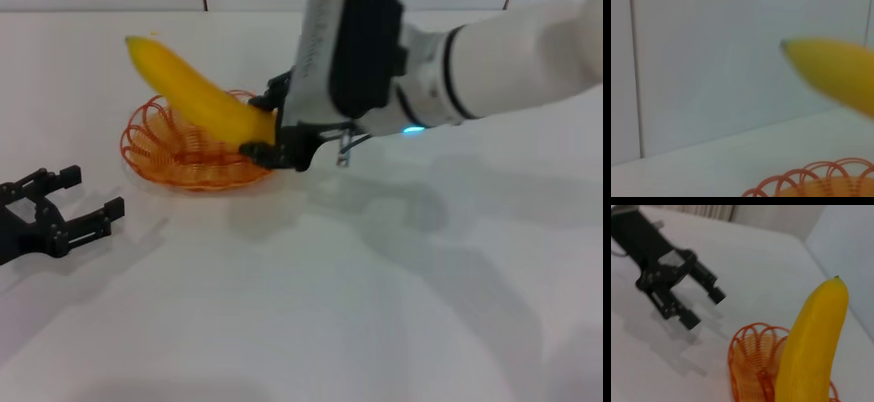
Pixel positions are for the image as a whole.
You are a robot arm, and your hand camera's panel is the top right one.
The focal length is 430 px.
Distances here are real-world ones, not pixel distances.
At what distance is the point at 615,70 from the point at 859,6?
377mm

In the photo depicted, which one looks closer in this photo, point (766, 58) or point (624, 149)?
point (624, 149)

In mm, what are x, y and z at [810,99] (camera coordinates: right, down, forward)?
(99, 1, 633)

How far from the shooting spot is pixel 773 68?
566 mm

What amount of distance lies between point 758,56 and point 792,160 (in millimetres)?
141

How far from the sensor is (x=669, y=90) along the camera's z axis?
478 mm

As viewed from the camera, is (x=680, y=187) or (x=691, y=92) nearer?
(x=680, y=187)

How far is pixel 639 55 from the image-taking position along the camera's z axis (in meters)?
0.444

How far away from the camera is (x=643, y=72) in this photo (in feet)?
1.482

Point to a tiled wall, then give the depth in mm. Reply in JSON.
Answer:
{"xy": [745, 44], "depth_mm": 525}

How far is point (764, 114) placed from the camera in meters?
0.582

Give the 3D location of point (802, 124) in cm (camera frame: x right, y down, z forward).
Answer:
(8.4, 3.7, 60.2)

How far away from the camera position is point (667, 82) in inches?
18.62

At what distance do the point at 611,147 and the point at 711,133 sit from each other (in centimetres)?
12.5

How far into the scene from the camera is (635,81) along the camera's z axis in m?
0.450

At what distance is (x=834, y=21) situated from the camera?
615mm

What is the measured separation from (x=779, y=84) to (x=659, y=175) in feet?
0.713
